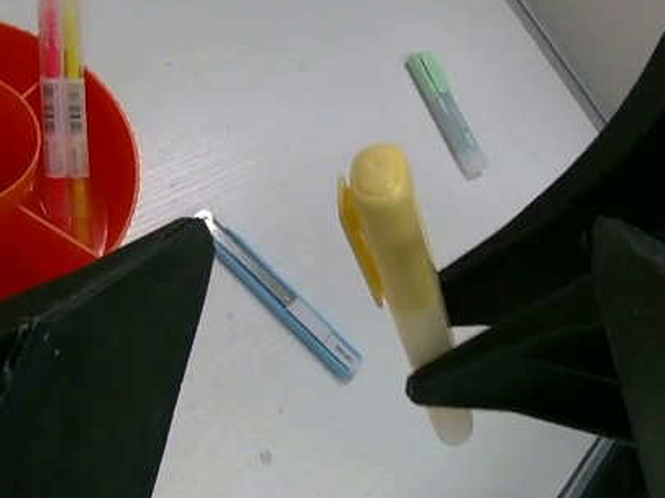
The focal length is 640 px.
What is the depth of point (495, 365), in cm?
17.5
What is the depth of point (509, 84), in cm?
63.9
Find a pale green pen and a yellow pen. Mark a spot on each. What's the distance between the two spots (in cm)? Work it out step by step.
Pale green pen: pixel (422, 64), depth ≈ 56.4 cm
Yellow pen: pixel (68, 18), depth ≈ 29.1 cm
Offset in the image plane ≈ 16.2 cm
Depth offset = 56.4 − 29.1 = 27.3 cm
Total distance = √(offset in the image plane² + depth offset²) = √(16.2² + 27.3²) = 31.7 cm
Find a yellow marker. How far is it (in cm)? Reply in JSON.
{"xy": [381, 224], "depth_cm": 15.2}
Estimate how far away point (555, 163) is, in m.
0.63
